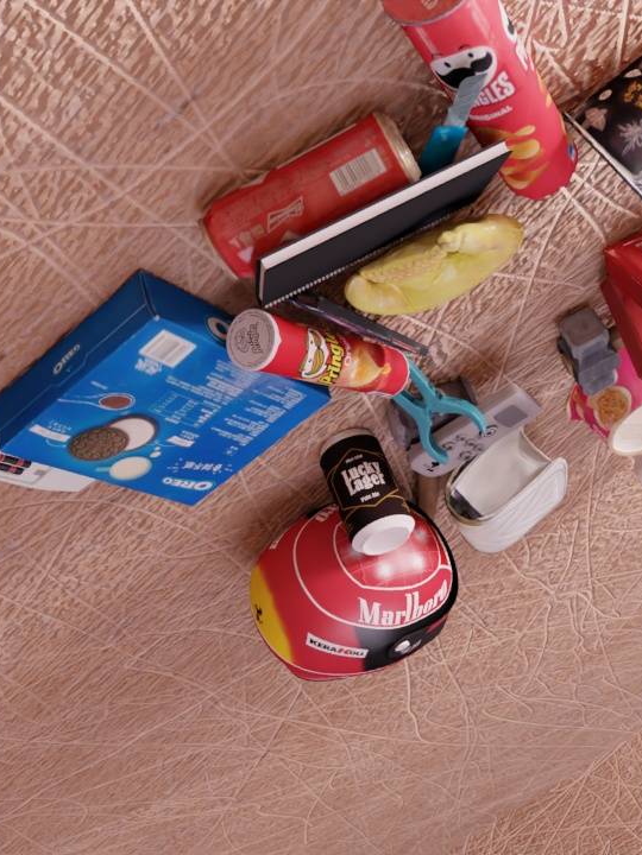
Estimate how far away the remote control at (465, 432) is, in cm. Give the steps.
Edges: (413, 470), (530, 396)
Actual span parallel to the image plane ≈ 15.1 cm
Span in pixels = √((530 - 413)² + (470 - 396)²) = 138 px
Focal length ≈ 1090 px
Depth = focal length × actual span / span in pixels = 1090 × 15.1 / 138 = 119.3 cm
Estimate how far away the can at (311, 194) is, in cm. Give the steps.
Edges: (215, 250), (403, 138)
Actual span parallel to the image plane ≈ 16.9 cm
Span in pixels = √((403 - 215)² + (250 - 138)²) = 219 px
Depth = focal length × actual span / span in pixels = 1090 × 16.9 / 219 = 84.1 cm
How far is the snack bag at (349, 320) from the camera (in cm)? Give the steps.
Edges: (293, 295), (424, 355)
Actual span parallel to the image plane ≈ 13.0 cm
Span in pixels = √((424 - 293)² + (355 - 295)²) = 144 px
Depth = focal length × actual span / span in pixels = 1090 × 13.0 / 144 = 98.4 cm
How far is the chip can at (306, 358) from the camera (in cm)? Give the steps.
Edges: (226, 336), (409, 373)
Actual span parallel to the image plane ≈ 17.1 cm
Span in pixels = √((409 - 226)² + (373 - 336)²) = 187 px
Depth = focal length × actual span / span in pixels = 1090 × 17.1 / 187 = 99.7 cm
